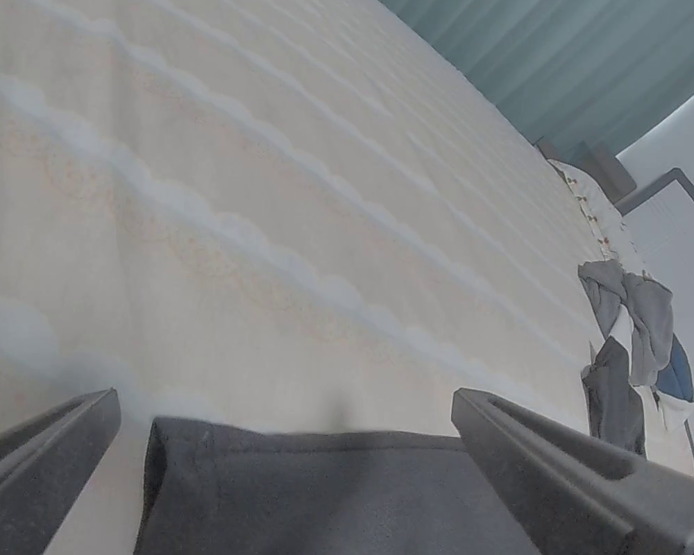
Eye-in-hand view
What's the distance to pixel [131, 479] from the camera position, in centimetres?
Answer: 8.4 cm
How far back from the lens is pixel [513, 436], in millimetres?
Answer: 76 mm
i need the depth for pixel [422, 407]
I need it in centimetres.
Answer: 17.8 cm
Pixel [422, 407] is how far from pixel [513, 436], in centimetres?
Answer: 10.7 cm
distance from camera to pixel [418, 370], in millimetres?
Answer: 189 mm
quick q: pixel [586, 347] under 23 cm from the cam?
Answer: no
